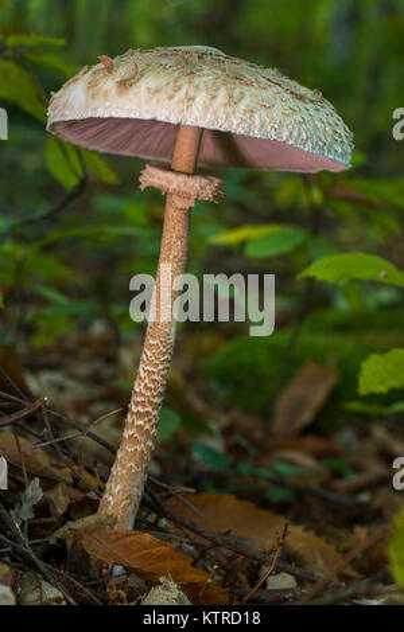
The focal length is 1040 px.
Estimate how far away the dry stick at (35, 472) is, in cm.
50.1
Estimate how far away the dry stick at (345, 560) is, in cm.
39.9
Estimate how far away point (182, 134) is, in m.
0.470
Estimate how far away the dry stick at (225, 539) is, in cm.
48.9
